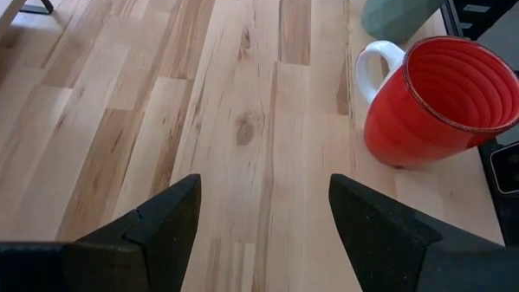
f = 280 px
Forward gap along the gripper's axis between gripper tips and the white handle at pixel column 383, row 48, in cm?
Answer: approx. 15.6 cm
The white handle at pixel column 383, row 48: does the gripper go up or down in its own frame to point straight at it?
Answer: up
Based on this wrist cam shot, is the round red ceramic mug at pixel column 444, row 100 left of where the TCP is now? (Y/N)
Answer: N
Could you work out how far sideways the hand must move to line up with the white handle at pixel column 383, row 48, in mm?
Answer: right: 110 mm
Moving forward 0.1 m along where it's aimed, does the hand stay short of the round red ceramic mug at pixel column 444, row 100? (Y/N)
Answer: Y
